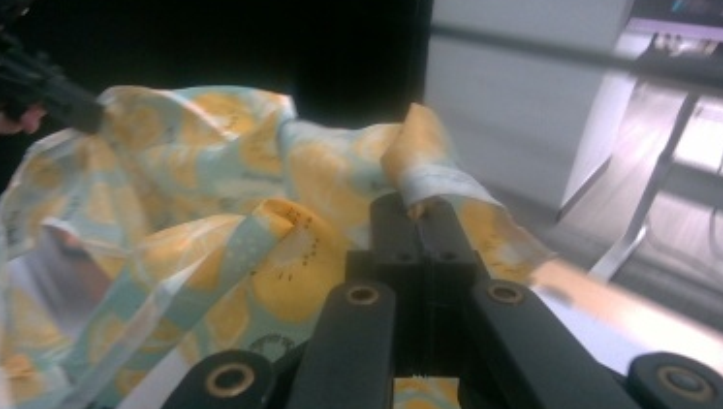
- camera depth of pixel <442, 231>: 9.3 centimeters
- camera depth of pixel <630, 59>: 146.3 centimeters
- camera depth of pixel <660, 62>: 141.0 centimeters
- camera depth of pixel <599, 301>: 50.7 centimeters
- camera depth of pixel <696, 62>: 134.9 centimeters
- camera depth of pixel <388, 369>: 5.9 centimeters
